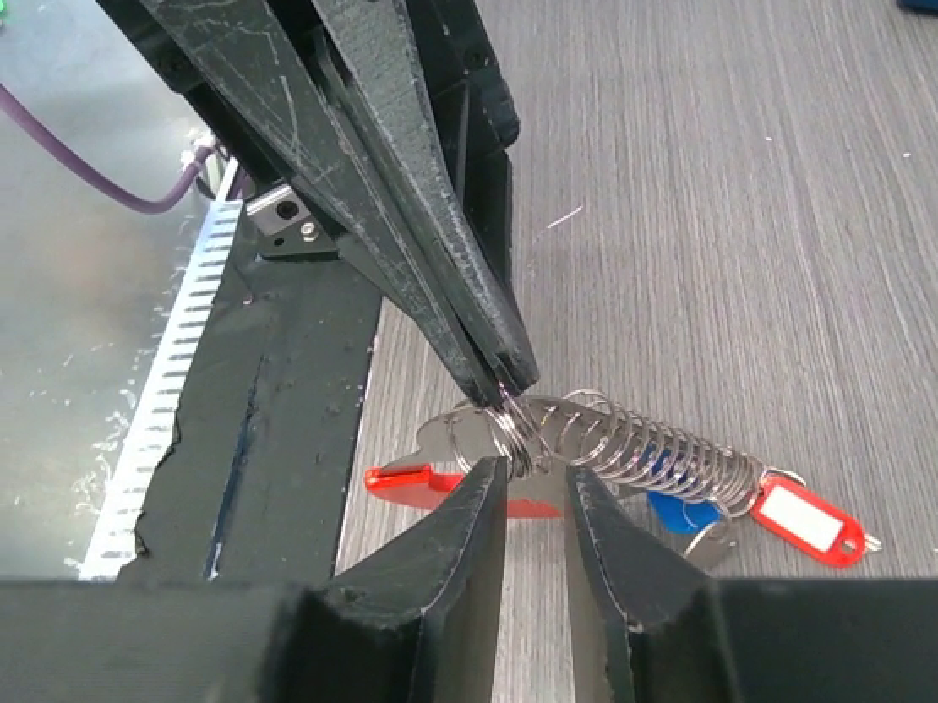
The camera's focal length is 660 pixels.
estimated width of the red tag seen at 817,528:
1.9 cm
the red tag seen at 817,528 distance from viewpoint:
24.2 cm
